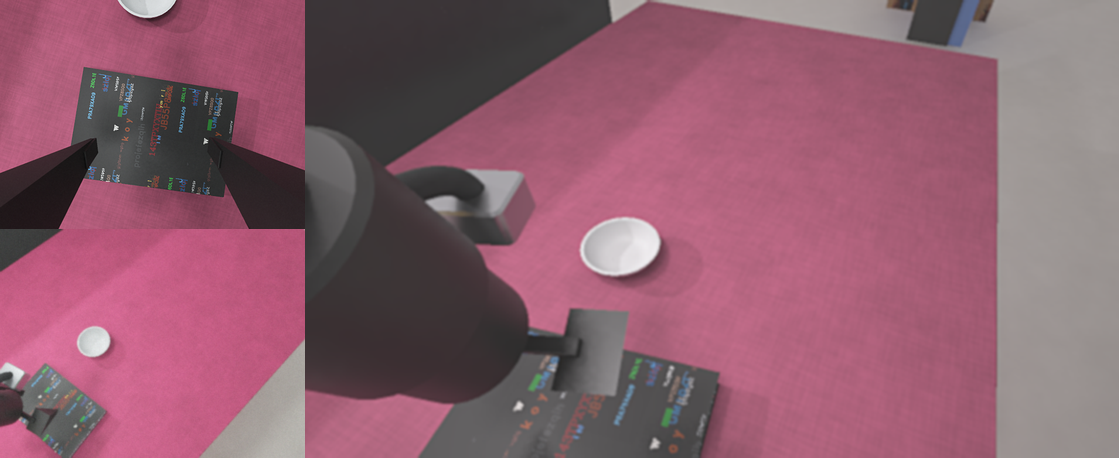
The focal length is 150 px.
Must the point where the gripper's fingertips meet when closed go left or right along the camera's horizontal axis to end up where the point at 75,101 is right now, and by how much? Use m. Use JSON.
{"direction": "left", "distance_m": 0.107}

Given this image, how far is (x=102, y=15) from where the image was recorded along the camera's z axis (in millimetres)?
216

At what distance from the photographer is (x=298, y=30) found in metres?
0.228

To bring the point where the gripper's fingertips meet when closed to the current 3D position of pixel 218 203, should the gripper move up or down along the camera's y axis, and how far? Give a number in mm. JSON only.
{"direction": "down", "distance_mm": 104}

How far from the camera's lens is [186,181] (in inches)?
7.73

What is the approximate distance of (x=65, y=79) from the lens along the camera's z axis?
8.37 inches

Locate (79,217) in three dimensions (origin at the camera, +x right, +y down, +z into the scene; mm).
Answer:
(-102, 142, 210)

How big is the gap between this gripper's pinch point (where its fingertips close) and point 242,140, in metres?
0.167

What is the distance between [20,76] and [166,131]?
215 millimetres

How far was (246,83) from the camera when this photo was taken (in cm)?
22.3

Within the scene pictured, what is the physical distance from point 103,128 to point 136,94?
6.0cm

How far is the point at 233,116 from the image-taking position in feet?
0.657

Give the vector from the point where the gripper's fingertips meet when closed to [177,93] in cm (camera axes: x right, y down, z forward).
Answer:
(3.2, -5.1, 8.0)

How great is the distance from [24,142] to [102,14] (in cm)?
21.0

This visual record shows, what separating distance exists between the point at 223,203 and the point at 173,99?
167 mm

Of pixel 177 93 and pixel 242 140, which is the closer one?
pixel 177 93

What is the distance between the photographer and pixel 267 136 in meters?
0.223

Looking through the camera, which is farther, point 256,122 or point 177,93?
point 256,122

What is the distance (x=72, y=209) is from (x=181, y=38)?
285 millimetres

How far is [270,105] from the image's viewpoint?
0.224m

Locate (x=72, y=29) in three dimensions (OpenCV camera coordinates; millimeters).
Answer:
(-112, -119, 214)

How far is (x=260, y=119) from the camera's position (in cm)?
22.3

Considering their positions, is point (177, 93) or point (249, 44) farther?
point (249, 44)

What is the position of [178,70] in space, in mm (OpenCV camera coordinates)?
(38, -64, 219)

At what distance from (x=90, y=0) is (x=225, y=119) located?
25.2 cm
